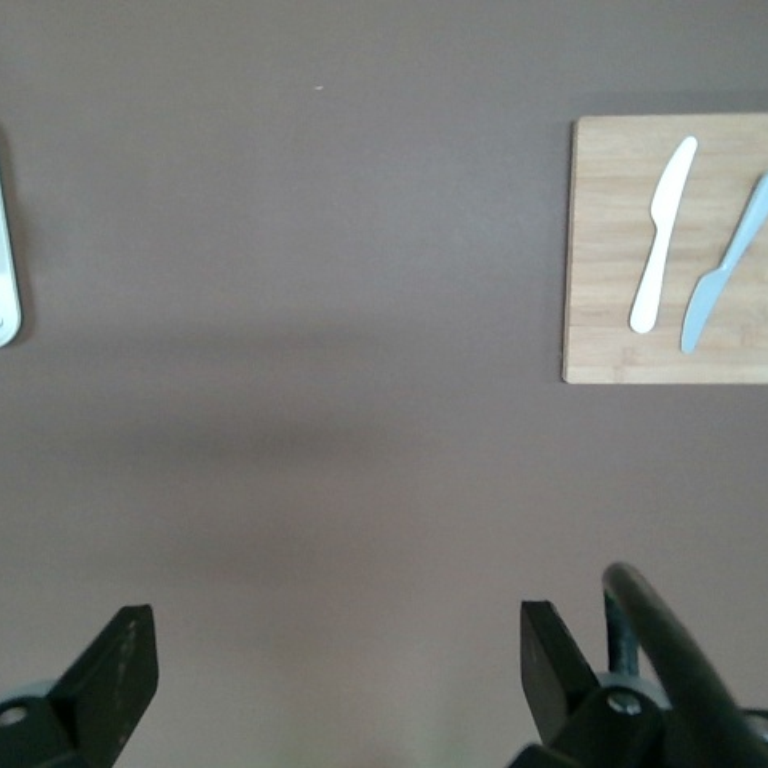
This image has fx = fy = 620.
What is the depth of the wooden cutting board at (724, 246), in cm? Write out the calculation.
Physical size ~ 23.7 cm
Edges: (724, 116), (724, 381)
Apparent size = 381 - 116 = 265 px
Depth = focal length * physical size / apparent size = 620 * 23.7 / 265 = 55.4 cm
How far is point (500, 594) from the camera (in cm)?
64.1
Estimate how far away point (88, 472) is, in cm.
63.0
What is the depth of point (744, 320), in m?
0.57
